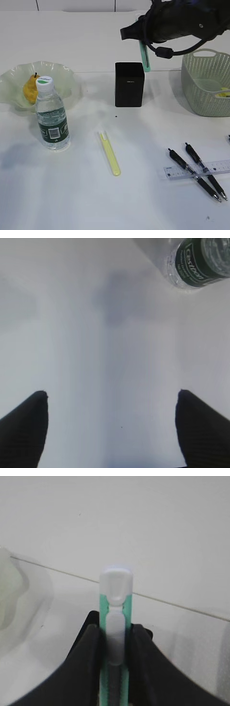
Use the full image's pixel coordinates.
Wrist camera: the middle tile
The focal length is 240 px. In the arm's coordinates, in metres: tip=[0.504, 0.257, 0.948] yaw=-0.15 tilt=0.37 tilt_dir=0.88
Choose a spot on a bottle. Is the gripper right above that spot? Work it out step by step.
Bottle: at (208, 260)
Where the gripper would land: (82, 363)
Error right in the image ~ 0.109 m
Error up in the image ~ 0.108 m
Image right, in the arm's axes = (cos(yaw), sin(yaw)) = (cos(-0.15), sin(-0.15)) = (0.989, -0.149)
Image up, in the arm's axes = (-sin(yaw), cos(yaw)) = (0.149, 0.989)
Move = error right * image right + error up * image up = 0.109 * (0.989, -0.149) + 0.108 * (0.149, 0.989) = (0.124, 0.091) m
Goal = tip + move = (0.504, 0.257) + (0.124, 0.091) = (0.628, 0.348) m
Distance to move = sqrt(0.124**2 + 0.091**2) = 0.154 m
Lined up (within 0.02 m)? 0.154 >= 0.02, so no
